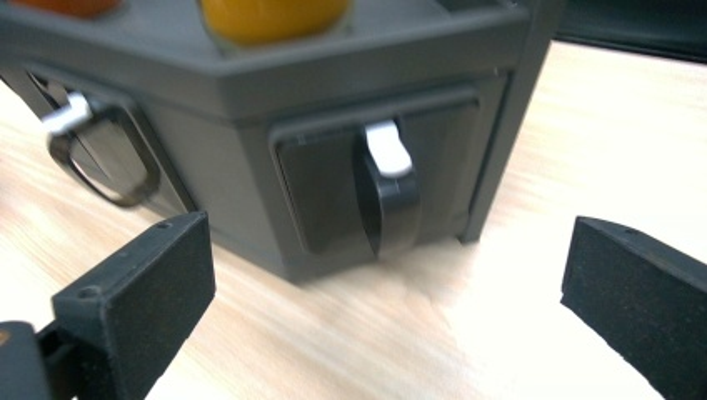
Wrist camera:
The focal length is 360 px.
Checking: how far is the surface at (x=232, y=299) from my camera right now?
about 6.8 inches
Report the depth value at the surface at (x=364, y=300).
about 6.6 inches
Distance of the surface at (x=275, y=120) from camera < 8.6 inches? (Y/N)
Y
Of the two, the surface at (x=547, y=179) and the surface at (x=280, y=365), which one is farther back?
the surface at (x=547, y=179)
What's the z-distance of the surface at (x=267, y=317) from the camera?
about 6.5 inches
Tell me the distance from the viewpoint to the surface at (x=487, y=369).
about 5.7 inches
